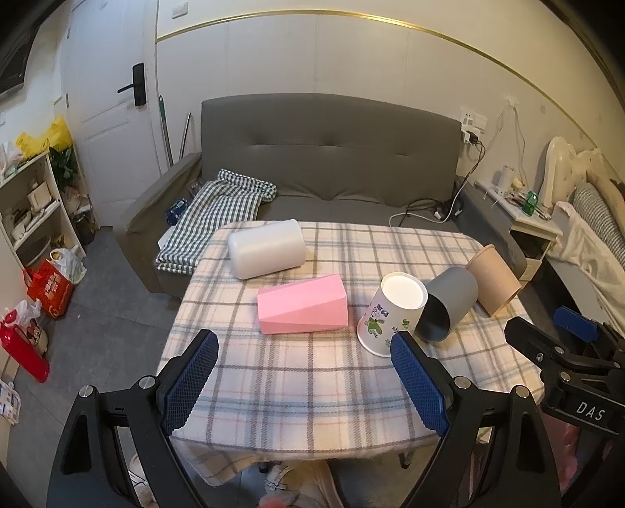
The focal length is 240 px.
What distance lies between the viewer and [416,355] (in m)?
0.09

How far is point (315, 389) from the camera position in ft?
0.76

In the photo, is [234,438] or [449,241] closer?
[234,438]

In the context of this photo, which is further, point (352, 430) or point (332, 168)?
point (332, 168)

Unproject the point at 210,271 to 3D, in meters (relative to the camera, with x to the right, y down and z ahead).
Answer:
(-0.146, 0.006, 0.357)

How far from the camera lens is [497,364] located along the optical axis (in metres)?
0.23

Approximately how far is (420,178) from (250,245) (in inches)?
35.30

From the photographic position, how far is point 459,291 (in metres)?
0.25

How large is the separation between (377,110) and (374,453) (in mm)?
1022

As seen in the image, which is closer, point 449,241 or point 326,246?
point 326,246

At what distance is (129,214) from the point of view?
0.64 metres

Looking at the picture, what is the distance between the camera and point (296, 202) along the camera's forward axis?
95.5cm

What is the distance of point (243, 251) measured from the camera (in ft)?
1.01

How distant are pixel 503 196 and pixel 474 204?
0.30 meters

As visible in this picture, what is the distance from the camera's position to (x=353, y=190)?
38.09 inches

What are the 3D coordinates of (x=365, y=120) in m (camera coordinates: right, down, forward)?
(0.242, -0.581, 0.803)

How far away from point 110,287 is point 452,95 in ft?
6.42
